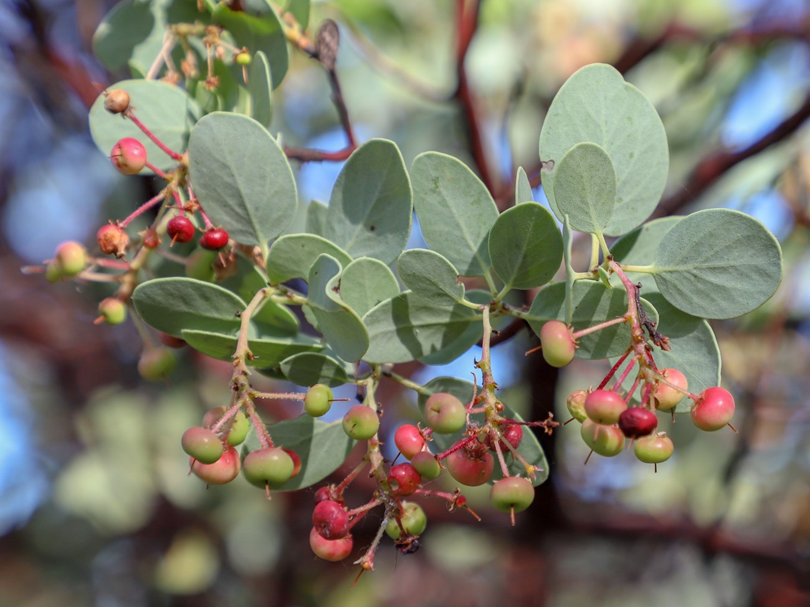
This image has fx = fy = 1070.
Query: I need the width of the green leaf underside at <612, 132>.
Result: 2.3 cm
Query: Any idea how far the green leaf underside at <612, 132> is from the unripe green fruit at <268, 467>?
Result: 8.6 cm
